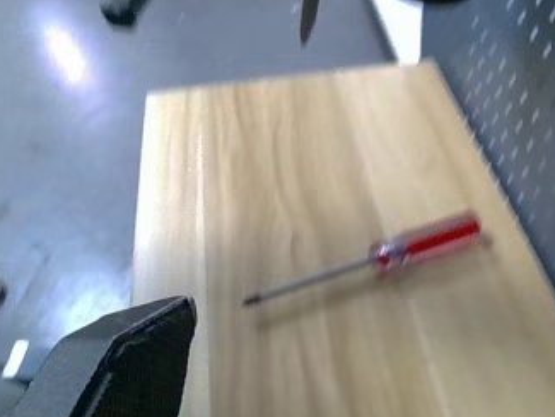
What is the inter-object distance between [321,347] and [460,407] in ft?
0.311

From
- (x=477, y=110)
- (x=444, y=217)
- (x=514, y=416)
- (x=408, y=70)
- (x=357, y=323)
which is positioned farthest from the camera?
(x=408, y=70)

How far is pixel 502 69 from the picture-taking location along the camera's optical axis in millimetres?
523

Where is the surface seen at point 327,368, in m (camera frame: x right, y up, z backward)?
(0.031, -0.099, -0.410)

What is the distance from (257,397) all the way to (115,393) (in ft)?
1.108

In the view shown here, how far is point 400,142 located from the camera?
589 mm

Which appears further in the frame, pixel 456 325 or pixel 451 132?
pixel 451 132

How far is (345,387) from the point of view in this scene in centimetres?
39.7

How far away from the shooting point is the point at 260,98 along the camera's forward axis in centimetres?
67.4

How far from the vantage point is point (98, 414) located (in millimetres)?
70

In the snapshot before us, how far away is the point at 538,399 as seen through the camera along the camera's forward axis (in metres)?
0.376

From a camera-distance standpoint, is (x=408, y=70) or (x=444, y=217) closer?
(x=444, y=217)

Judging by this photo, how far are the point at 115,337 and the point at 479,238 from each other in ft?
1.446

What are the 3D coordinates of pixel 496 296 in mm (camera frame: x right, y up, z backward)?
(149, -59, -442)

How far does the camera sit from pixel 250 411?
0.392 metres

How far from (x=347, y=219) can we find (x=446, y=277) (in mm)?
92

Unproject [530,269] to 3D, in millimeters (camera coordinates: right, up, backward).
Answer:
(180, -42, -459)

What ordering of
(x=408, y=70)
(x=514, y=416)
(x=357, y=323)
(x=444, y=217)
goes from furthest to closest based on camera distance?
1. (x=408, y=70)
2. (x=444, y=217)
3. (x=357, y=323)
4. (x=514, y=416)

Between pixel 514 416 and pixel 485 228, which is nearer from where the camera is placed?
pixel 514 416

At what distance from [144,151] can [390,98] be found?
235mm

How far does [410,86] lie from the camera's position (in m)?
0.671

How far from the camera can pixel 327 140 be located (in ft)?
1.966

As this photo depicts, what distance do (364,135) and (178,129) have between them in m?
0.173
